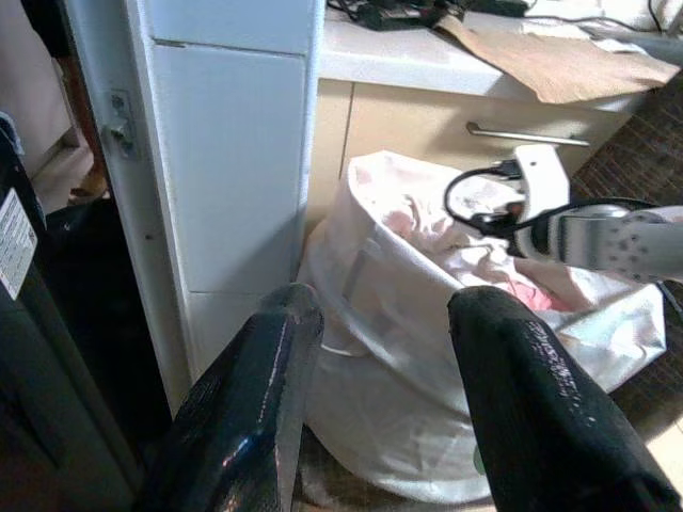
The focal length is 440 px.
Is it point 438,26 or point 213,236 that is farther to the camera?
point 438,26

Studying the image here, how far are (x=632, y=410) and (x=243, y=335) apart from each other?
59.6 centimetres

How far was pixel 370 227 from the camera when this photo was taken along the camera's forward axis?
1.204 feet

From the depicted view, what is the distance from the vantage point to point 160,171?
37.2cm

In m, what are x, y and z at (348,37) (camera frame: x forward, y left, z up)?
(0.605, -0.003, 0.309)

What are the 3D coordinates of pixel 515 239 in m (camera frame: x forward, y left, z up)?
(0.408, -0.160, 0.017)

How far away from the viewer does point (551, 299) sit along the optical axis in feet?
1.77

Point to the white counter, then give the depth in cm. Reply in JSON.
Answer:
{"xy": [427, 59], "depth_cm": 59.4}

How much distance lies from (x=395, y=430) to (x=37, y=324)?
33.0 centimetres

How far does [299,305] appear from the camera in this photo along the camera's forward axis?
82mm

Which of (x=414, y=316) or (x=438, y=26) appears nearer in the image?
(x=414, y=316)

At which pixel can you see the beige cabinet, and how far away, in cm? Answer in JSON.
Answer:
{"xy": [448, 128], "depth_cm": 63.6}

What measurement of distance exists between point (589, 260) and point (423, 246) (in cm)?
21.0

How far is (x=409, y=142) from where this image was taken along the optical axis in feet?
2.10

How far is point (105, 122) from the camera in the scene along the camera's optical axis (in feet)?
1.10

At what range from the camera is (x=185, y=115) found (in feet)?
1.15

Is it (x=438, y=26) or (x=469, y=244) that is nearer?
(x=469, y=244)

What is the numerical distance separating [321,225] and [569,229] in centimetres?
23.3

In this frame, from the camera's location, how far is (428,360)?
1.227ft
